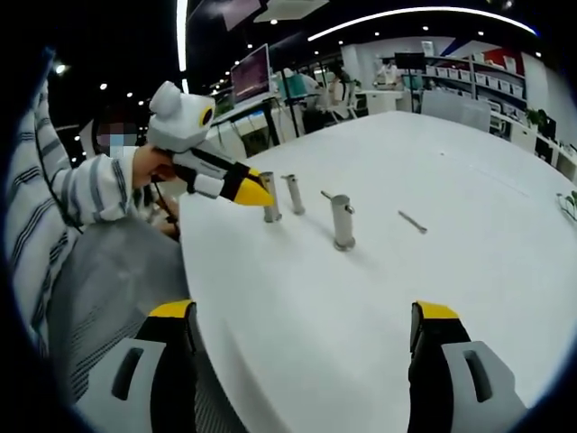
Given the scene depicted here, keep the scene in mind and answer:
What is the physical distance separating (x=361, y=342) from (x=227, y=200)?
36.3 centimetres

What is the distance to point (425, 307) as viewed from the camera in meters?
0.08

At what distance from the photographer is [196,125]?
17.3 cm

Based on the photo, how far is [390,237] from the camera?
8.55 inches

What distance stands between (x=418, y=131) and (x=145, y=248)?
0.82 meters

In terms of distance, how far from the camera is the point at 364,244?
219mm

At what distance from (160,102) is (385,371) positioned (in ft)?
1.07

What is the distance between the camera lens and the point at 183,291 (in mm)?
240

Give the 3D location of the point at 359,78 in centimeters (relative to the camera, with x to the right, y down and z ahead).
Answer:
(182.1, -420.3, 427.1)

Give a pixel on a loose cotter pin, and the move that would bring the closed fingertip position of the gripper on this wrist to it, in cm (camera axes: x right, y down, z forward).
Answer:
(412, 221), offset (15.2, -6.1, 10.1)

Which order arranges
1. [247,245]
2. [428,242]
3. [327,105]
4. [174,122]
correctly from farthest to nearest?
[327,105]
[247,245]
[428,242]
[174,122]

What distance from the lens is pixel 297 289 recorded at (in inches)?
7.65

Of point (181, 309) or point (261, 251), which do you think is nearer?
point (181, 309)

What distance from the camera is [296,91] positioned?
1.63 metres

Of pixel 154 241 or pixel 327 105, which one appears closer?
pixel 154 241

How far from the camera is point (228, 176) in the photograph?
0.20 m

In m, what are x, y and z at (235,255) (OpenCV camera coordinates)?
(-0.086, 0.049, 0.255)

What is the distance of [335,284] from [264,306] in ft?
0.26
